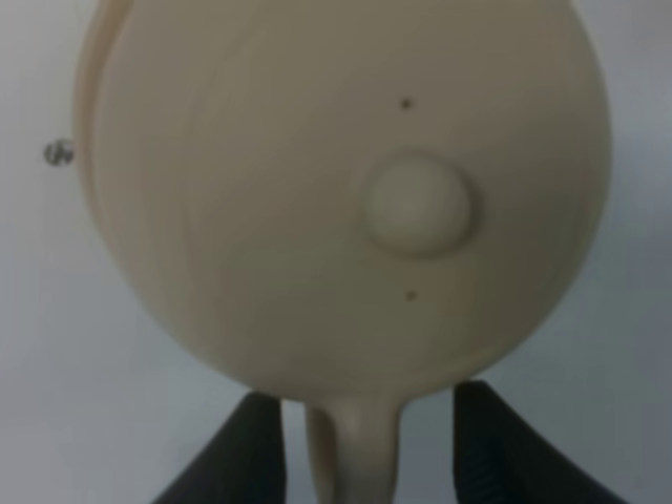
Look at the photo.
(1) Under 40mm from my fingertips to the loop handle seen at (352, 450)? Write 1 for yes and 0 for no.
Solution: 1
